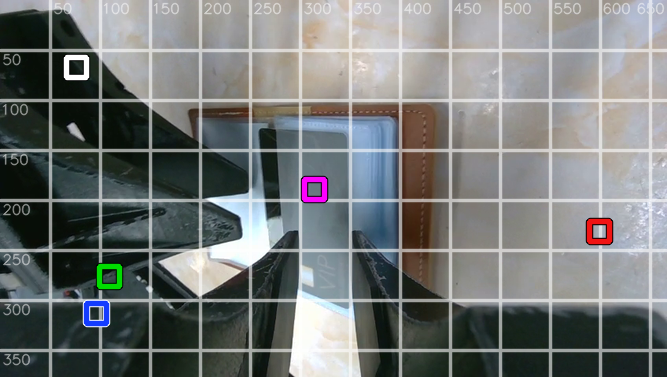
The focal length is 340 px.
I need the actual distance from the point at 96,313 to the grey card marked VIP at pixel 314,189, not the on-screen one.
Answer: The real-world distance between the point at 96,313 and the grey card marked VIP at pixel 314,189 is approximately 12.9 cm.
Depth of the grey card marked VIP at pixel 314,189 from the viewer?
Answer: From the viewpoint of this photo, the grey card marked VIP at pixel 314,189 is 16.1 cm away.
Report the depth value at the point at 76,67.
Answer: Along the camera's viewing axis, the point at 76,67 is 15.2 cm out.
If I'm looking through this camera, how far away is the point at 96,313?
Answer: Looking through the camera, the point at 96,313 is about 3.3 cm away.
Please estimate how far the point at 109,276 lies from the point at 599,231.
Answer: The Euclidean distance from the point at 109,276 to the point at 599,231 measures 19.4 cm.
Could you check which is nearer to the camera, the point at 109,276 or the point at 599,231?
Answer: Depth-wise, of the point at 109,276 and the point at 599,231, the nearer is the point at 599,231.
